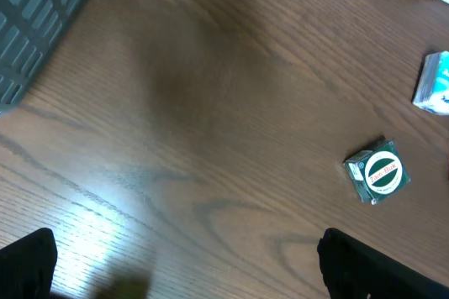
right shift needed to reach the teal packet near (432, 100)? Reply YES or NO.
YES
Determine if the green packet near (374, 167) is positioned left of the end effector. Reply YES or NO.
NO
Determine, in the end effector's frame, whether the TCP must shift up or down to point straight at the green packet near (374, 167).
down
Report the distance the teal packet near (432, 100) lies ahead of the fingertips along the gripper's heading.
~279 millimeters
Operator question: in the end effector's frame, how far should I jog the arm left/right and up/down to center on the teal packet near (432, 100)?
right 327 millimeters; down 28 millimeters
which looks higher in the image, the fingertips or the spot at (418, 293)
the fingertips
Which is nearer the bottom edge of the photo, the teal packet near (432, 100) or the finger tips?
the finger tips
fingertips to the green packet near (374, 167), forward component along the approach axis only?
~234 millimeters
